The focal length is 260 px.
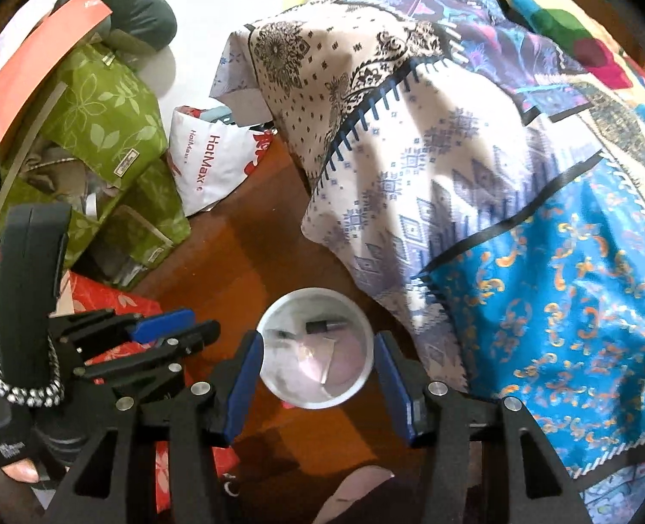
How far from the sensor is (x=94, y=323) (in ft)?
0.40

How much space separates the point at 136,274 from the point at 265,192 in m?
0.49

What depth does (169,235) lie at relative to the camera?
0.65m

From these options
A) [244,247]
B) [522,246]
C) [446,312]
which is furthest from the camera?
[244,247]

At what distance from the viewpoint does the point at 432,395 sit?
6.9 centimetres

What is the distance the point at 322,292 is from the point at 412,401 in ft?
1.04

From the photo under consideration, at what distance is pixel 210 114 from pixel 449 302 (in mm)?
874

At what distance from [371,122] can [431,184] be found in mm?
54

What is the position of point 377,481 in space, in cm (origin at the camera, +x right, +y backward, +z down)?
(10.7, -36.0, 40.7)

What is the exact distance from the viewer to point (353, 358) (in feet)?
1.57

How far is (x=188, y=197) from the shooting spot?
0.67 meters

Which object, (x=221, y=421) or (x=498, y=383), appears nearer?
(x=221, y=421)

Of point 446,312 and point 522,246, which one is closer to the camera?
point 522,246

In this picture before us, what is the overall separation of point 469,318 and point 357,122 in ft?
0.47

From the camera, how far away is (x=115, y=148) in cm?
31.9

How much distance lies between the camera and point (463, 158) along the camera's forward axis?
5.17 inches

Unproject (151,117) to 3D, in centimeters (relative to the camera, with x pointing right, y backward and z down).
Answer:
(-31.3, -36.1, -27.4)

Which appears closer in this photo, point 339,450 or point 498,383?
point 498,383

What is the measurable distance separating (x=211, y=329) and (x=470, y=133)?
0.658 feet

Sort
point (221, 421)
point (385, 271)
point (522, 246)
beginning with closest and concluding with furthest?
point (221, 421), point (522, 246), point (385, 271)

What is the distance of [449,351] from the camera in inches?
7.35

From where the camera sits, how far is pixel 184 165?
0.61 metres

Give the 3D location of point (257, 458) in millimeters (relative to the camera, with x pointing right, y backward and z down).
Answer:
(-148, -474, 453)
